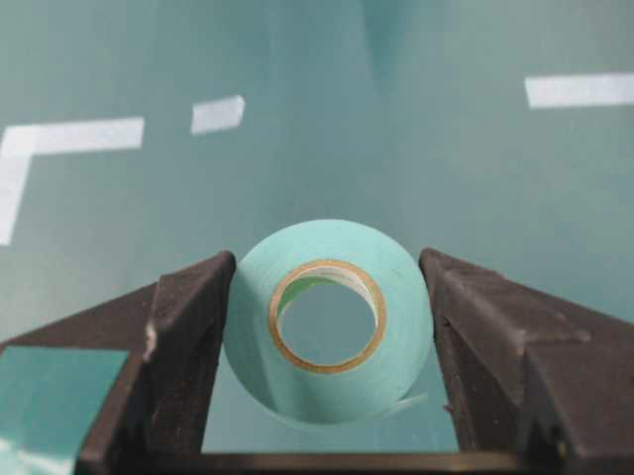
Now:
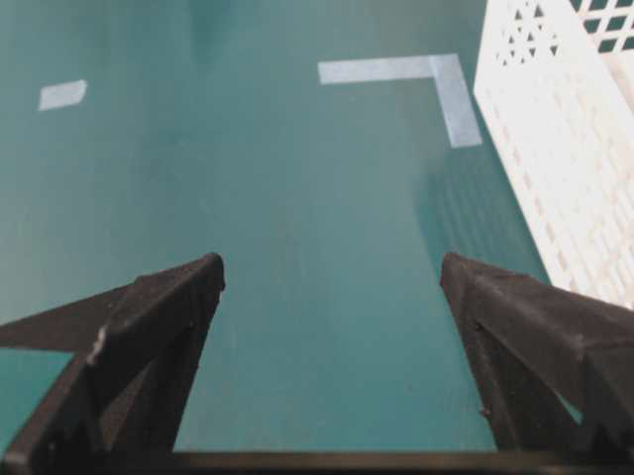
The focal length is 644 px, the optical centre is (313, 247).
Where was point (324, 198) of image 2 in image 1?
[543, 261]
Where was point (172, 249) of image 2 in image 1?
[355, 320]
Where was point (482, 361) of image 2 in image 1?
on the gripper
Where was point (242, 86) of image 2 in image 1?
[430, 108]
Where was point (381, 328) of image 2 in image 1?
hidden
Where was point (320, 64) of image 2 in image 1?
[528, 81]
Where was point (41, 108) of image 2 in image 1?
[193, 130]
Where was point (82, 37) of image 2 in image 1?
[238, 42]
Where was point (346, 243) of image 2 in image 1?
hidden
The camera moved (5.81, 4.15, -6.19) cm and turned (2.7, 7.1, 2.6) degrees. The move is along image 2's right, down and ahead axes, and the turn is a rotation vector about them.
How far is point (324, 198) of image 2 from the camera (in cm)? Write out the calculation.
In image 1: (543, 261)
Lens distortion: small
Corrected for the turn = (543, 261) rotated by (-2.7, -7.1, -2.6) degrees = (458, 282)
Parallax in x = 458 - 324 = 134 px
Pixels from centre = 458 - 313 = 145 px
Depth = (focal length · move right - pixels from centre · move ahead) / parallax = (644 · 5.81 - 145 · (-6.19)) / 134 = (3741.64 - (-897.55)) / 134 = 4639.19 / 134 = 34.6 cm
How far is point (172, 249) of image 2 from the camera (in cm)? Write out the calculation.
In image 1: (355, 320)
Lens distortion: small
Corrected for the turn = (355, 320) rotated by (-2.7, -7.1, -2.6) degrees = (279, 351)
Parallax in x = 279 - 172 = 107 px
Pixels from centre = 279 - 313 = -34 px
Depth = (focal length · move right - pixels from centre · move ahead) / parallax = (644 · 5.81 - (-34) · (-6.19)) / 107 = (3741.64 - 210.46) / 107 = 3531.18 / 107 = 33.0 cm
